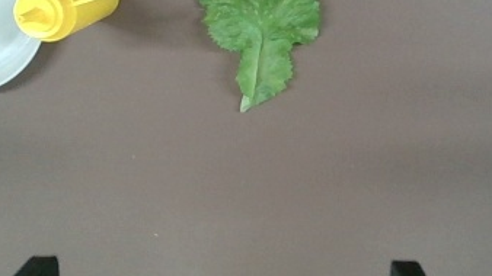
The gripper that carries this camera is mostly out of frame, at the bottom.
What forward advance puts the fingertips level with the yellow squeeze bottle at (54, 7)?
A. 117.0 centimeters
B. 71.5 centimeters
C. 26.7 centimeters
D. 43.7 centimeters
C. 26.7 centimeters
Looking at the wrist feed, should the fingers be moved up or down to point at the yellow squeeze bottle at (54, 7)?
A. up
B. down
A. up
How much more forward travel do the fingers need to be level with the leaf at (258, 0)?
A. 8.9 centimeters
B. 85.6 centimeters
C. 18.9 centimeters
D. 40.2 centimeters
D. 40.2 centimeters
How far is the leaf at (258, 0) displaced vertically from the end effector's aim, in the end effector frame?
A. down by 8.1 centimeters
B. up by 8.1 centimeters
B. up by 8.1 centimeters
